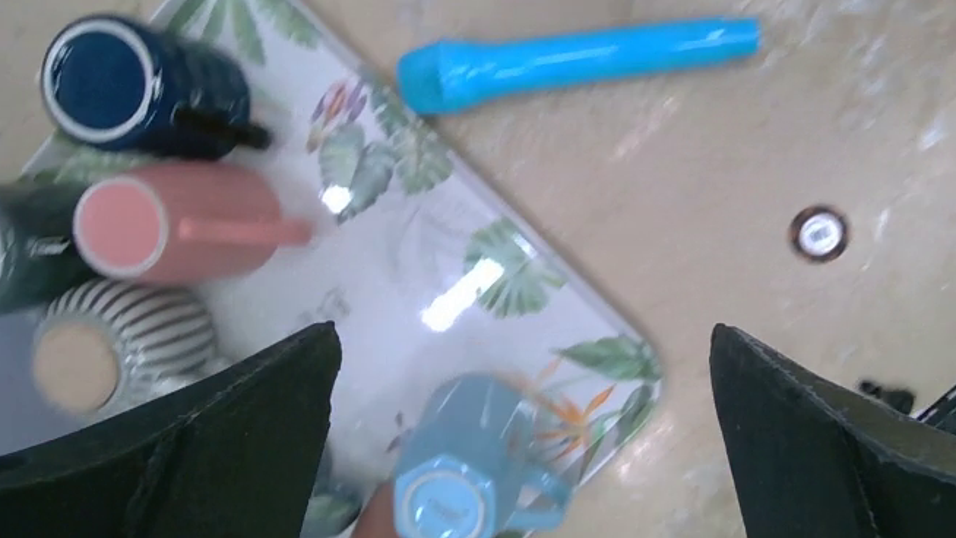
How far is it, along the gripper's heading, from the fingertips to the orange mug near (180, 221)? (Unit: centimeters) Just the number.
16.2
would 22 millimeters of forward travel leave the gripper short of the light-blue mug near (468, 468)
Yes
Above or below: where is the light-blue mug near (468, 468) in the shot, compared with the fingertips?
Below
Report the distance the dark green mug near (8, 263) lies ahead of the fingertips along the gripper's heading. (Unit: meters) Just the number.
0.160
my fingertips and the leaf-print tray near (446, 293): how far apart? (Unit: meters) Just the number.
0.309
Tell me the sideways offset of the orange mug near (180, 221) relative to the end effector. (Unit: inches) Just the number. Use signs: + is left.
8.2
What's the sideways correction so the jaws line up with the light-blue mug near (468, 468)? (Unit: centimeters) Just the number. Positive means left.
4.1
